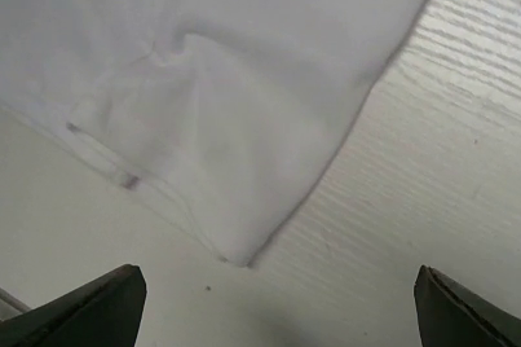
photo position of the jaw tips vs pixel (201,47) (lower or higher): Lower.
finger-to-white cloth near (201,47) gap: 5.2 inches.
